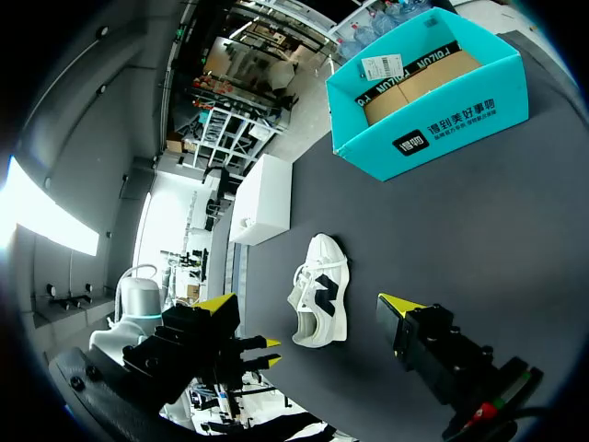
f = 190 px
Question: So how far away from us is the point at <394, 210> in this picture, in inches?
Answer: 15.2 in

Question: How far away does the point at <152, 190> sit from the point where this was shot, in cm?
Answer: 348.6 cm

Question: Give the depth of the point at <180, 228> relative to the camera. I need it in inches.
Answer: 144.3 in

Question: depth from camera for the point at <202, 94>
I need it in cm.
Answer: 225.9 cm

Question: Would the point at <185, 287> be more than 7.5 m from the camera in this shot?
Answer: no

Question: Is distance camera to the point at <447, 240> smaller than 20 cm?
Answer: no

